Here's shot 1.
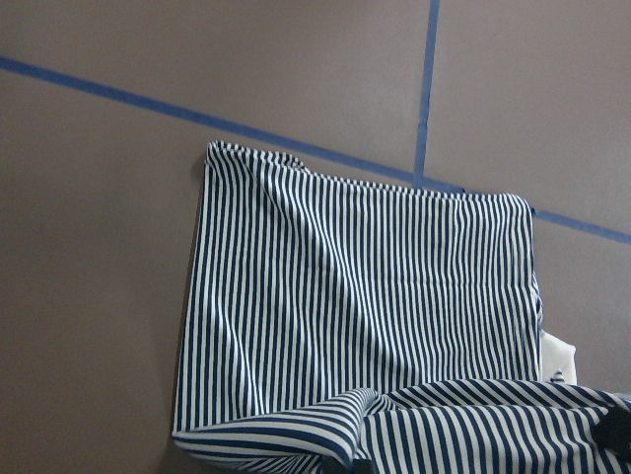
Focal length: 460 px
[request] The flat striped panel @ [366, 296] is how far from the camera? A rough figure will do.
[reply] Approximately 38cm
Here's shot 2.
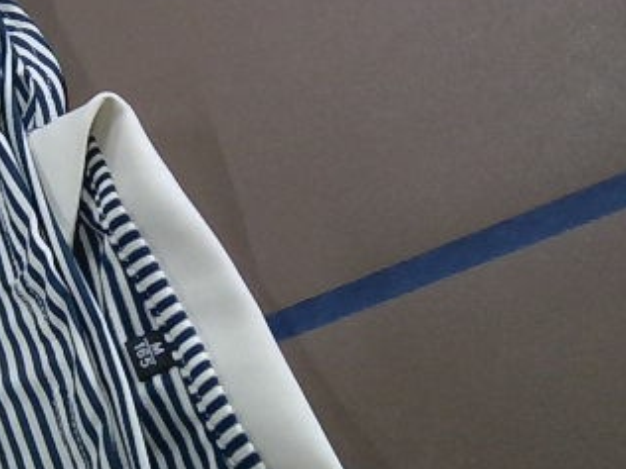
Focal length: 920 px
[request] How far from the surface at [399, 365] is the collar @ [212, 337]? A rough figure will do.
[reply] Approximately 6cm
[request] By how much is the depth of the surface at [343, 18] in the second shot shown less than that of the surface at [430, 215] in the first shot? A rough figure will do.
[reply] 9cm
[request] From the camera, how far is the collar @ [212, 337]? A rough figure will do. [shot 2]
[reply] Approximately 29cm
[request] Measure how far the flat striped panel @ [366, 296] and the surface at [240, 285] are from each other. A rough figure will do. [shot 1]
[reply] Approximately 11cm
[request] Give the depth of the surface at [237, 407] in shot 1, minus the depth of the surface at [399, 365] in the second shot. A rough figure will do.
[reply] 5cm
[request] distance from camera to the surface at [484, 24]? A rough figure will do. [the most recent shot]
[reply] Approximately 30cm
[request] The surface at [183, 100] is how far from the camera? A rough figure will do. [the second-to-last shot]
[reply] Approximately 39cm
